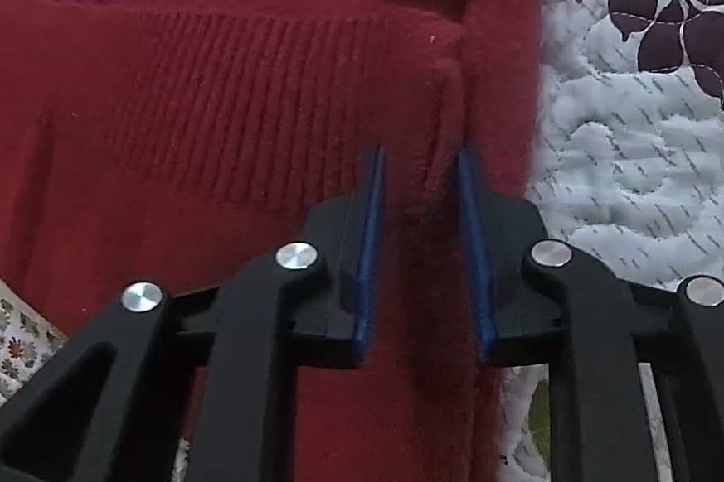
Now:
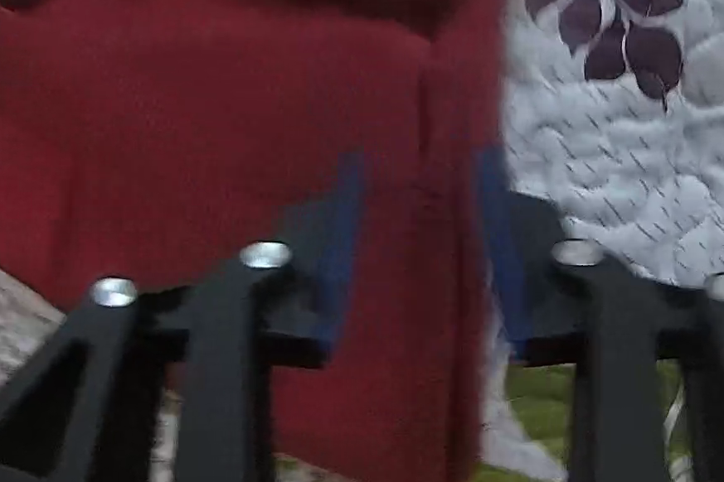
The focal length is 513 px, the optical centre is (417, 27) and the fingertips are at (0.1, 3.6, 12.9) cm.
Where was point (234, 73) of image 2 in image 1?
[225, 44]
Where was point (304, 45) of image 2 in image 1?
[309, 17]
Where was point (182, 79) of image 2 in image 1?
[164, 47]
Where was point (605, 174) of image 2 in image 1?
[658, 177]
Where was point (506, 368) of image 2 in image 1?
[529, 397]
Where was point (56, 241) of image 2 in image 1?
[18, 217]
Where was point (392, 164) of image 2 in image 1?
[412, 155]
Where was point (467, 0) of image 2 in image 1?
out of view
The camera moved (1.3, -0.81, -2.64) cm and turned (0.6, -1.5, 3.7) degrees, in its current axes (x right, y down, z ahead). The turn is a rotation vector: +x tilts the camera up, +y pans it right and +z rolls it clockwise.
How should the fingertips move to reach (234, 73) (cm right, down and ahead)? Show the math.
Match in image 1: (225, 44)
Lens distortion: too large to triangulate
Depth by eye ≈ 21.9 cm
Right of the camera ≈ -8.2 cm
Down from the camera ≈ 2.1 cm
Offset = (right, down, depth) - fingertips = (-8.2, 2.1, 21.9) - (0.1, 3.6, 12.9) = (-8.3, -1.5, 9.0) cm
If I closed now, would that point be between the fingertips? no
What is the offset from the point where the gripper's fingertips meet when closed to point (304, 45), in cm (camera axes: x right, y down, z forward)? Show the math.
Match in image 1: (309, 17)
Lens distortion: small
Without the rotation = (309, 17) rotated by (-0.6, 1.5, -3.7) degrees = (323, 29)
Parallax in x = 323 - 304 = 19 px
Pixels from centre = 323 - 417 = -94 px
Depth = (focal length * move right - pixels from centre * move ahead) / parallax = (513 * 1.3 - (-94) * (-2.64)) / 19 = (666.9 - 248.16) / 19 = 418.74 / 19 = 22.0 cm
Right of the camera = (x - centre x) * depth / focal length = (304 - 417) * 22.0 / 513 = -4.8 cm
Down from the camera = (y - centre y) * depth / focal length = (45 - 27) * 22.0 / 513 = 0.8 cm
Offset = (right, down, depth) - fingertips = (-4.8, 0.8, 22.0) - (0.1, 3.6, 12.9) = (-4.9, -2.8, 9.1) cm
If I closed now, would that point be between the fingertips? no
